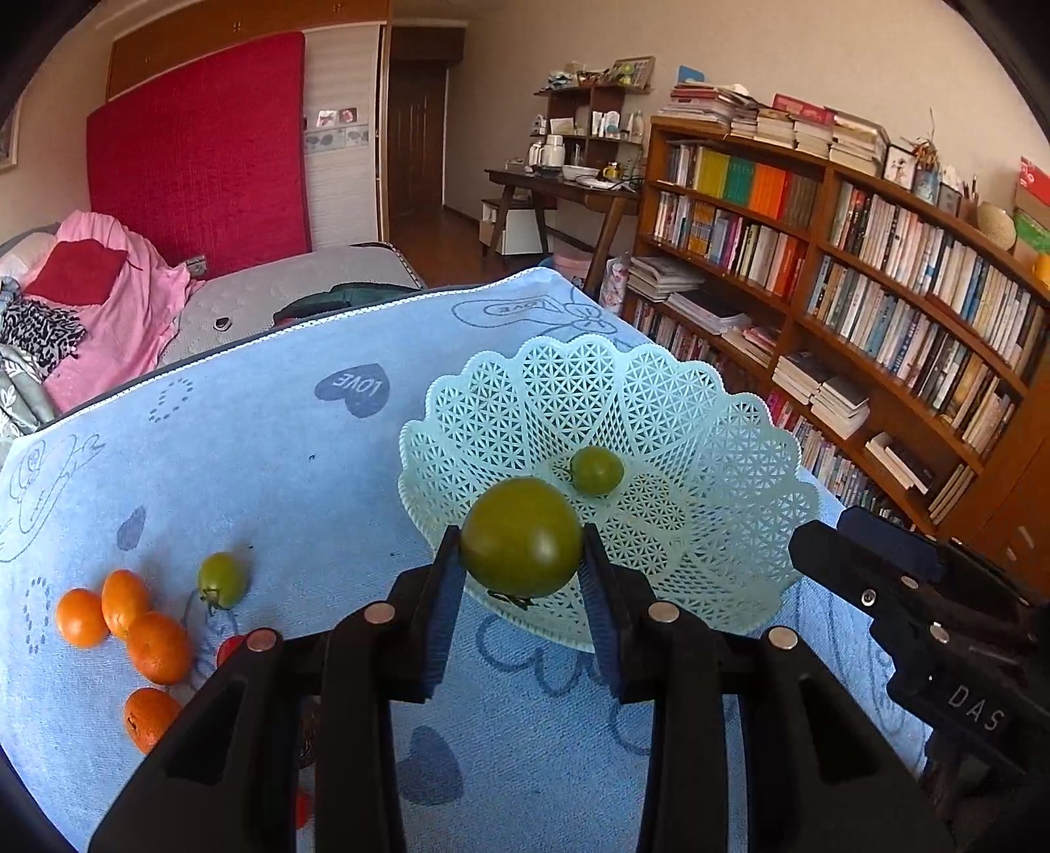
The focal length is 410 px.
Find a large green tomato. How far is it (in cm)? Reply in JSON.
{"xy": [522, 535], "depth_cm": 10.0}
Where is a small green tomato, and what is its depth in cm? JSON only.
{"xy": [222, 578], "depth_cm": 15.3}
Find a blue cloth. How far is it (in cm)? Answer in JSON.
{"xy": [276, 460], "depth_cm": 24.2}
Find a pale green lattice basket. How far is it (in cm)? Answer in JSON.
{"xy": [716, 460], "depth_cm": 23.3}
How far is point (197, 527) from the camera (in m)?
0.191
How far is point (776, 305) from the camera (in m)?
1.081
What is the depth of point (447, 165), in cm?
417.5
